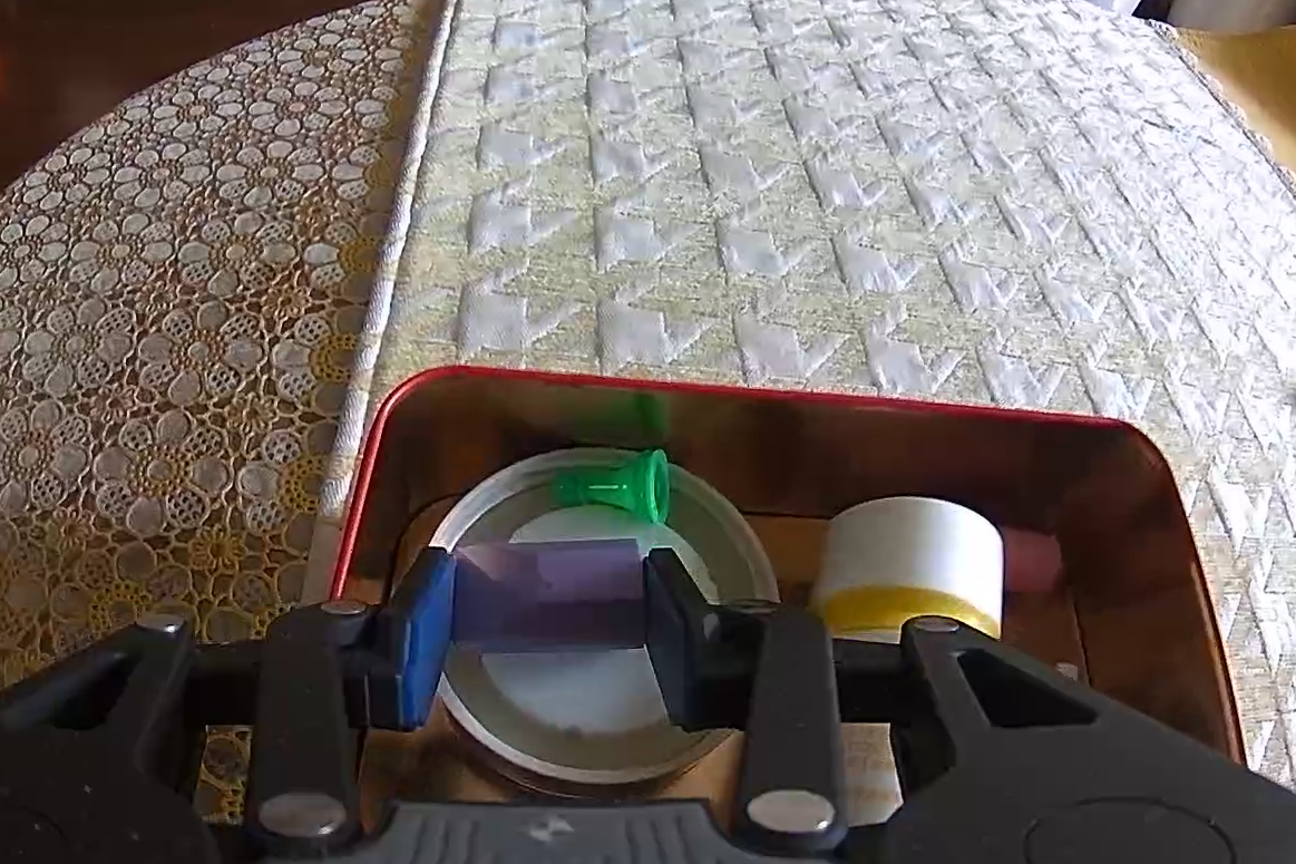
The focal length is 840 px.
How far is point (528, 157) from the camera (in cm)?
31.1
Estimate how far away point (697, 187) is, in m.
0.304
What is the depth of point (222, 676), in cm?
8.6
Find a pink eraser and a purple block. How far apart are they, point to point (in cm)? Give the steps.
Pink eraser: at (1030, 553), depth ~ 18.6 cm
Purple block: at (534, 593), depth ~ 13.7 cm
Offset in the image plane ~ 12.7 cm
Depth offset = 18.6 - 13.7 = 4.9 cm
Distance = sqrt(offset in the image plane**2 + depth offset**2) = sqrt(12.7**2 + 4.9**2) = 13.6 cm
